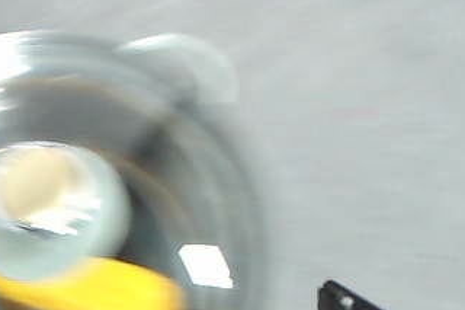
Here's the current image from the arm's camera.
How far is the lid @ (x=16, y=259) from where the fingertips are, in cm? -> About 18.1 cm.
